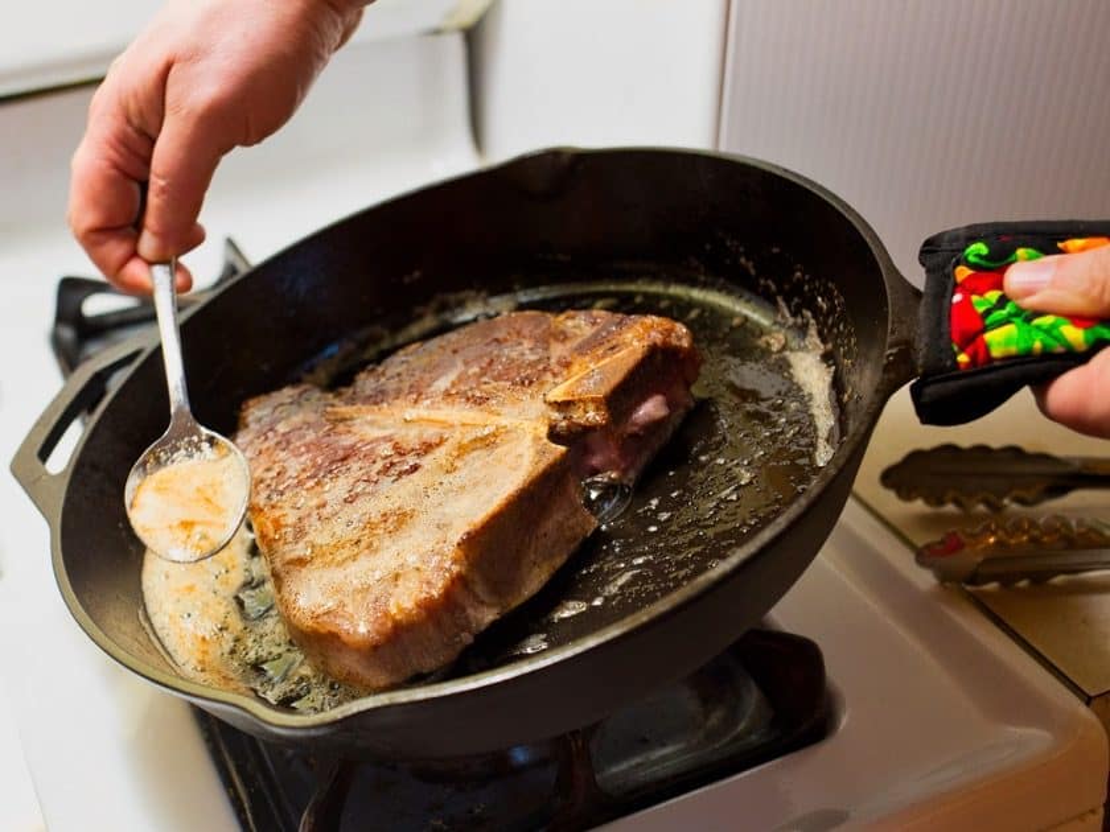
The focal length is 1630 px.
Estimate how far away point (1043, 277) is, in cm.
47.3
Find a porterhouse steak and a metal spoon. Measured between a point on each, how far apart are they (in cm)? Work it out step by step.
Porterhouse steak: pixel (451, 477), depth ≈ 53.4 cm
Metal spoon: pixel (185, 464), depth ≈ 56.4 cm
Offset in the image plane ≈ 9.4 cm
Depth offset = 56.4 − 53.4 = 3.0 cm
Distance = √(offset in the image plane² + depth offset²) = √(9.4² + 3.0²) = 9.9 cm
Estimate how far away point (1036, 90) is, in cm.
63.4
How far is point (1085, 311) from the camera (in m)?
0.47
